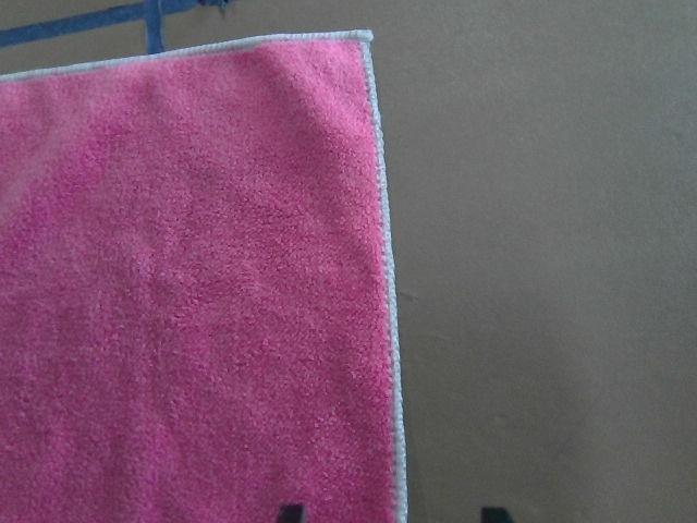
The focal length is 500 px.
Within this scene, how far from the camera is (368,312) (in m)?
0.217

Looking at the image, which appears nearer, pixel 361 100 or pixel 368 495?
pixel 368 495

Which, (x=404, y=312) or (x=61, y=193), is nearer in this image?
(x=404, y=312)

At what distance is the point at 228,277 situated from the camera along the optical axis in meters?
0.226

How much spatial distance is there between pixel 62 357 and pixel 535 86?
24.8 cm

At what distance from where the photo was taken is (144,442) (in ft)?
0.697

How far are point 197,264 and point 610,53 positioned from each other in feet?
0.702

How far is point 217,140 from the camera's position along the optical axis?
0.243 metres

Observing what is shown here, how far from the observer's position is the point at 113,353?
0.223 m

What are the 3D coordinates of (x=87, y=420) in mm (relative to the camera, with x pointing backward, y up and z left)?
(-217, -69, 113)

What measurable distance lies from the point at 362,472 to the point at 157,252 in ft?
0.435

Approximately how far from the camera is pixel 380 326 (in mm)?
215

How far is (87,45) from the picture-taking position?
0.262 metres

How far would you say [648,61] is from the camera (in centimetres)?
23.1

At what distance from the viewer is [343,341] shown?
21.5cm

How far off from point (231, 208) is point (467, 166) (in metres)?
0.110

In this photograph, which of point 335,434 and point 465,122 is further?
point 465,122

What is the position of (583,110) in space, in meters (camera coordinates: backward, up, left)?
(-0.229, 0.068, -0.106)

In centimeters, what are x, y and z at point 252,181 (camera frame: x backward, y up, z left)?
(-23.6, 3.7, 4.6)

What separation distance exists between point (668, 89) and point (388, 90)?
0.127 metres

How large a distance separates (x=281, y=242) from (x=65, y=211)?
0.108 metres
